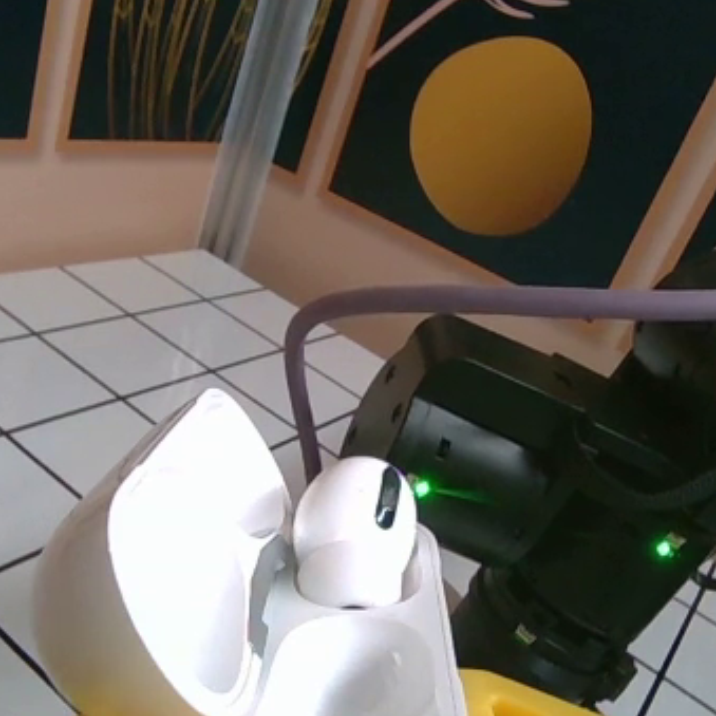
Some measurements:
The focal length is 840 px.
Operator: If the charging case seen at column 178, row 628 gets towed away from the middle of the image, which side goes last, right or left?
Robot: right
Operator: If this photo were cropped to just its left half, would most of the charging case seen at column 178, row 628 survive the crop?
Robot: yes
